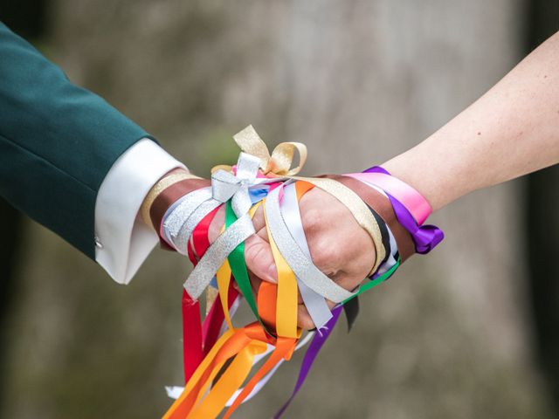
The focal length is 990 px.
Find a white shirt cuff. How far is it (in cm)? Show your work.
Location: (125, 209)
Endpoints: (113, 278), (146, 139)
Apparent span = √((146 - 113)² + (278 - 139)²) = 143 px
True span ≈ 10.0 cm
Distance from the camera = focal length × true span / apparent span = 990 × 10.0 / 143 = 69.2 cm
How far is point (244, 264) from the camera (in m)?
0.64
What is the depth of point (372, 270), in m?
0.66
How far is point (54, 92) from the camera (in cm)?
69.5
